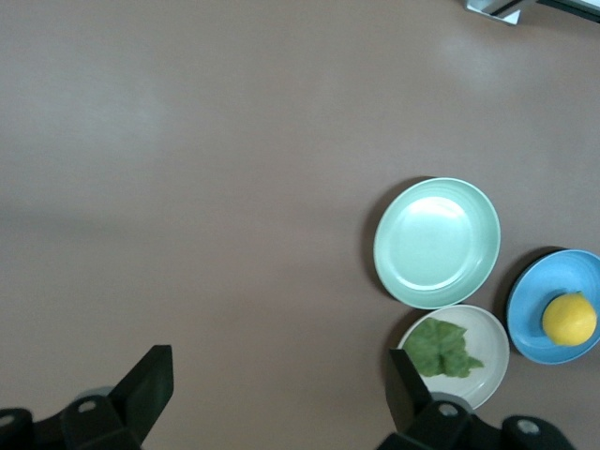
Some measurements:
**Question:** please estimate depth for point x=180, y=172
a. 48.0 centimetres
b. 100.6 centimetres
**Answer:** a

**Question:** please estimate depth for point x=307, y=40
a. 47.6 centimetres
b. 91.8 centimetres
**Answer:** a

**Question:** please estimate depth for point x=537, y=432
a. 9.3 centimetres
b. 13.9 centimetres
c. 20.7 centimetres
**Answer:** a

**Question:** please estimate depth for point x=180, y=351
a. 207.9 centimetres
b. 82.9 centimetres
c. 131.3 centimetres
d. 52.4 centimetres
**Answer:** d

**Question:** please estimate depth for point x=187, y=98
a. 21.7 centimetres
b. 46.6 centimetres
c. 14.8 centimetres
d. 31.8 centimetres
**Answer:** b

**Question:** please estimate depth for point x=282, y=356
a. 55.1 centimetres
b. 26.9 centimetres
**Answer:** a

